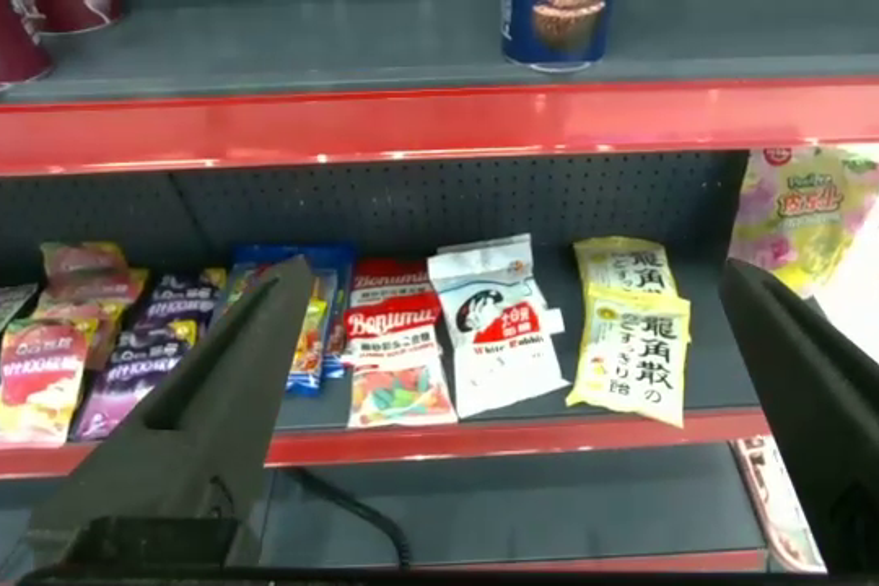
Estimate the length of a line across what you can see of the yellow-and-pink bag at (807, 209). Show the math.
Actual size: about 16.9 cm
Opposite edges: (743, 177), (855, 234)
Apparent size = sqrt((855 - 743)^2 + (234 - 177)^2) = 126 px
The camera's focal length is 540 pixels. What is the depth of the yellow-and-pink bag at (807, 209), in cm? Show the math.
Depth = focal length * actual size / apparent size = 540 * 16.9 / 126 = 72.4 cm
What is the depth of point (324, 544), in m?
0.931
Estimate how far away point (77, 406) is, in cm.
66.1
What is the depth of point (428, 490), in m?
0.984
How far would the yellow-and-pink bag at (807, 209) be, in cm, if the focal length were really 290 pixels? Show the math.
Depth = focal length * actual size / apparent size = 290 * 16.9 / 126 = 38.9 cm
